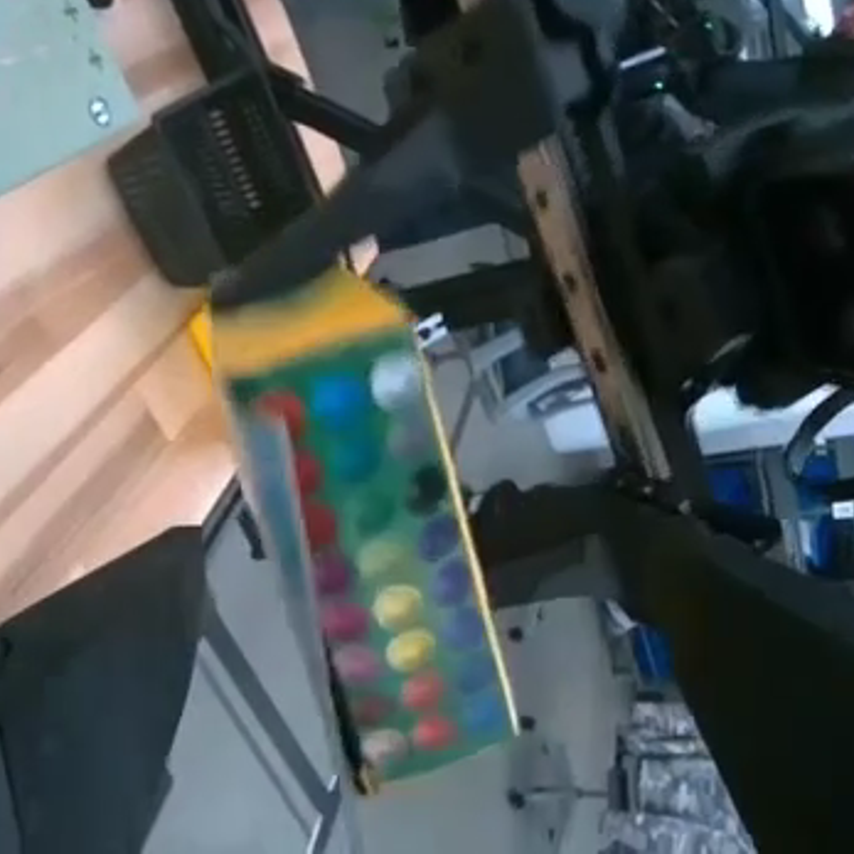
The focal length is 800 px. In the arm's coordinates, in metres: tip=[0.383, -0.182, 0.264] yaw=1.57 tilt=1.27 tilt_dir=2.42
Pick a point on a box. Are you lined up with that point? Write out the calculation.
Box: at (360, 559)
Where the gripper would land if lowered straight down: (402, 562)
Gap right in the image: about -0.002 m
Gap up in the image: about 0.000 m
Image right, in the arm's axes = (cos(yaw), sin(yaw)) = (cos(1.57), sin(1.57)) = (0.001, 1.000)
Image up, in the arm's axes = (-sin(yaw), cos(yaw)) = (-1.000, 0.001)
Move = gap right * image right + gap up * image up = -0.002 * (0.001, 1.000) + 0.000 * (-1.000, 0.001) = (0.000, -0.002) m
New position = tip + move = (0.383, -0.182) + (0.000, -0.002) = (0.383, -0.184) m
Length of the move = sqrt(0.000^2 + (-0.002)^2) = 0.002 m
Lined up (within 0.02 m)? 0.002 < 0.02, so yes
